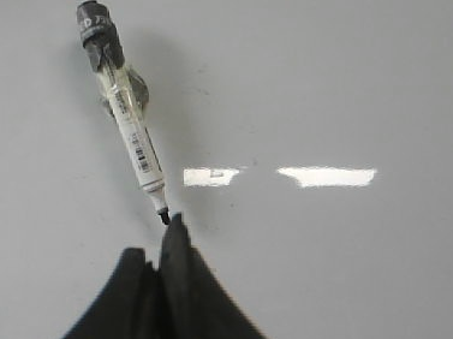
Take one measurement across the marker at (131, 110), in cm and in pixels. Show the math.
Real size ~ 11.8 cm
Edge pixels: (87, 1), (164, 189)
Size in the image = sqrt((164 - 87)**2 + (189 - 1)**2) = 203 px
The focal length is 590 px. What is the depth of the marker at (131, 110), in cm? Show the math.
Distance = focal length * real size / size in the image = 590 * 11.8 / 203 = 34.3 cm
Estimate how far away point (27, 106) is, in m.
0.36
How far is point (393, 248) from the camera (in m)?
0.35
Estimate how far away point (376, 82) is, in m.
0.37
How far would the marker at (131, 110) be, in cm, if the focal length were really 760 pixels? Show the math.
Distance = focal length * real size / size in the image = 760 * 11.8 / 203 = 44.2 cm
